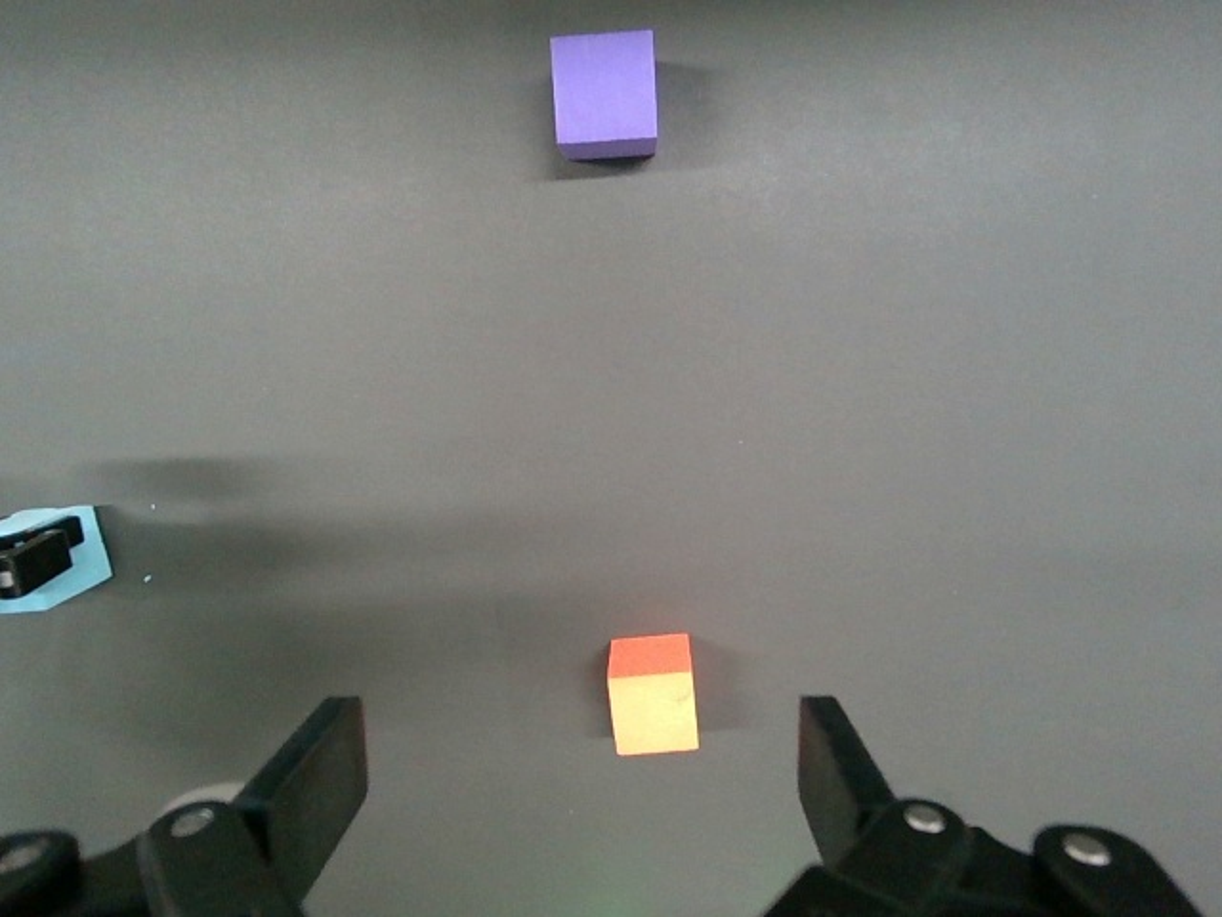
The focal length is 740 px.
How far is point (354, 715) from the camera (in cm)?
15.0
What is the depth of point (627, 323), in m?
0.52
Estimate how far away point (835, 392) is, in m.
0.53
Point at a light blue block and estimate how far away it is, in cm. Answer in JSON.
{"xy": [90, 564], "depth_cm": 55.6}
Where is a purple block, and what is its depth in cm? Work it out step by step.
Location: (604, 86)
Opposite edges: (553, 99), (656, 92)
Span in pixels = √((656 - 553)² + (99 - 92)²) = 103 px
Physical span ≈ 6.1 cm
Distance = focal length × physical span / span in pixels = 740 × 6.1 / 103 = 43.8 cm
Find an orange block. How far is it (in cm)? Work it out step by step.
Location: (652, 686)
Opposite edges: (646, 636), (656, 752)
Span in pixels = √((656 - 646)² + (752 - 636)²) = 116 px
Physical span ≈ 8.3 cm
Distance = focal length × physical span / span in pixels = 740 × 8.3 / 116 = 52.9 cm
